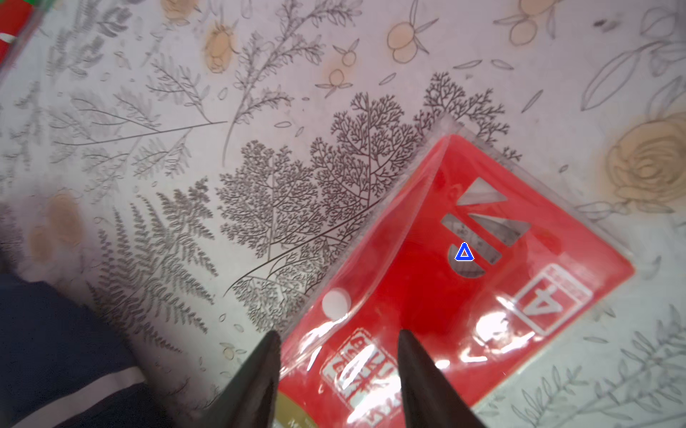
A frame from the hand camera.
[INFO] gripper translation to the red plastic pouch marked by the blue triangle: 5 centimetres to the right / 3 centimetres up / 2 centimetres forward
